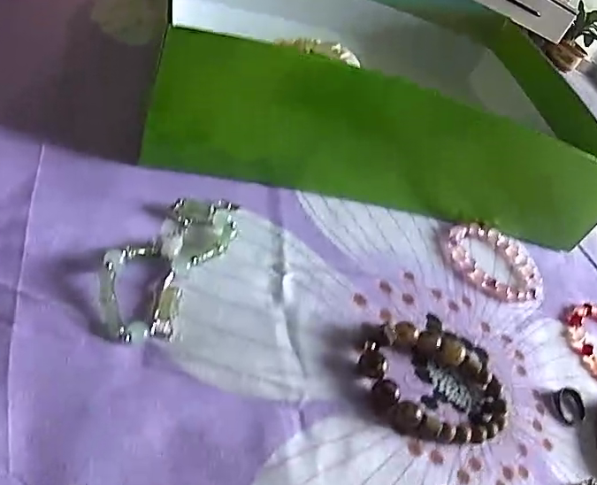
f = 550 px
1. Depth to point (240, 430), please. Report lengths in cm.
17.1cm
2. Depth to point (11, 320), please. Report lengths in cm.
16.5cm
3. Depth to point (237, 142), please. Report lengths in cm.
23.6cm
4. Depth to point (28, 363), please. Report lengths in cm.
15.8cm
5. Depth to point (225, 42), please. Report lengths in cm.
19.6cm
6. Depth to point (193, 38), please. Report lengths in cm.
19.3cm
